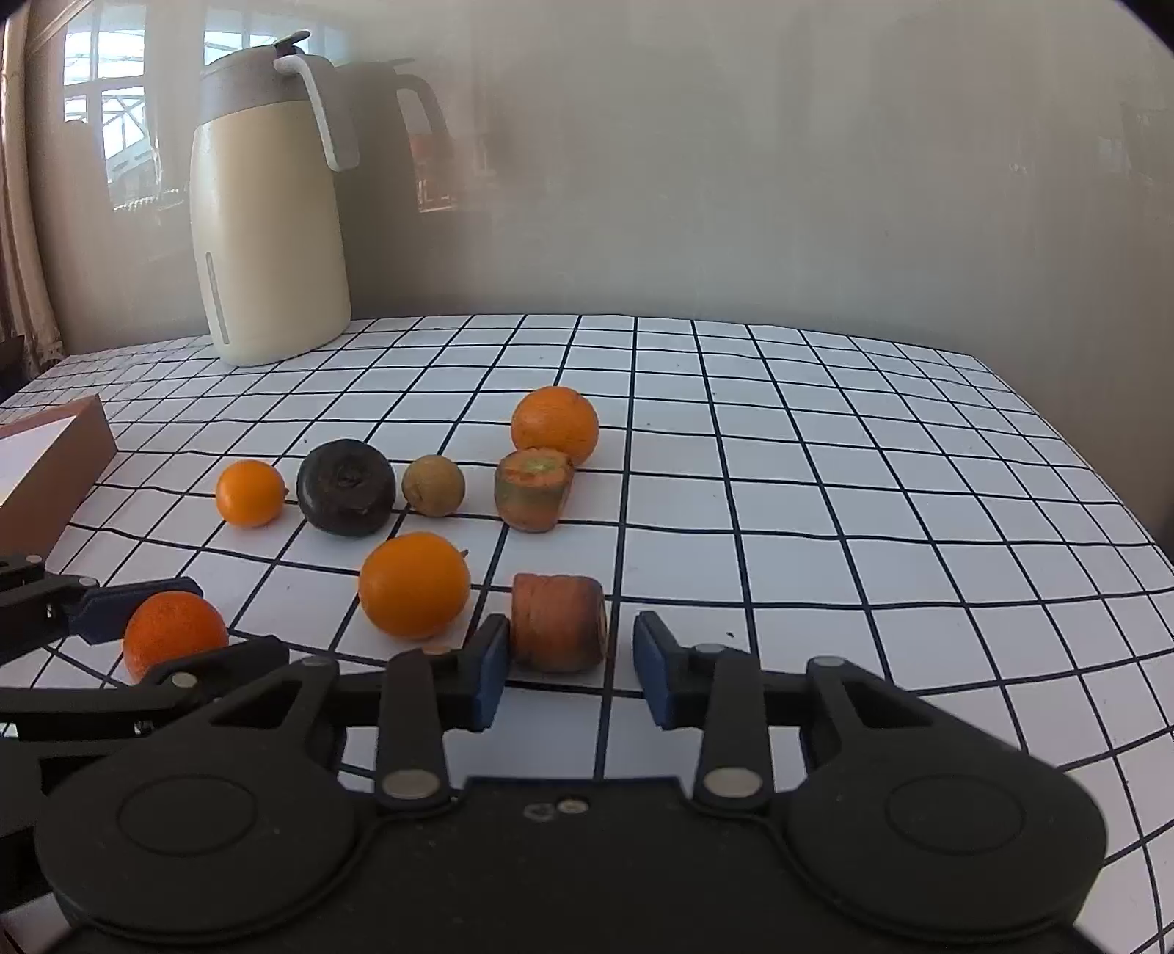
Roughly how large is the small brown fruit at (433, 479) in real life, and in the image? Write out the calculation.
Real span ≈ 2.5 cm
Edge pixels: (433, 455), (433, 516)
Span in the image = 516 − 455 = 61 px
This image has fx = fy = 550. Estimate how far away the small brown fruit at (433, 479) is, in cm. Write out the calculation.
Distance = focal length × real span ÷ span in the image = 550 × 2.5 ÷ 61 = 22.5 cm
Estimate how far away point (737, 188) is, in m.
0.397
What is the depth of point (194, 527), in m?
0.224
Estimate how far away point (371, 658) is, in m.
0.169
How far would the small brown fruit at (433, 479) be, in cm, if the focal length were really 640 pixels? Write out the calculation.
Distance = focal length × real span ÷ span in the image = 640 × 2.5 ÷ 61 = 26.2 cm
